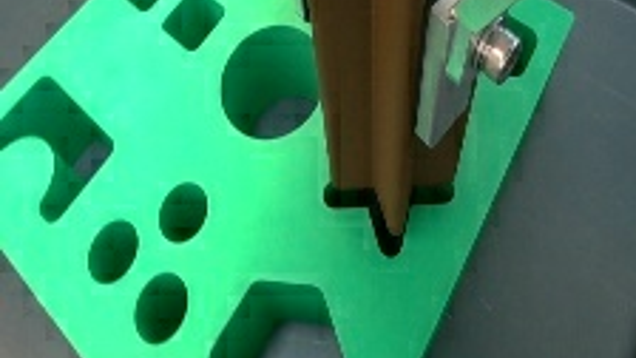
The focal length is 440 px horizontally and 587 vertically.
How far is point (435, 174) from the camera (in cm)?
17.5
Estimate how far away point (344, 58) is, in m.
0.142
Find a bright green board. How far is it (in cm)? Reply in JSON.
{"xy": [174, 299], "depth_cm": 20.1}
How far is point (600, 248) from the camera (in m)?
0.228
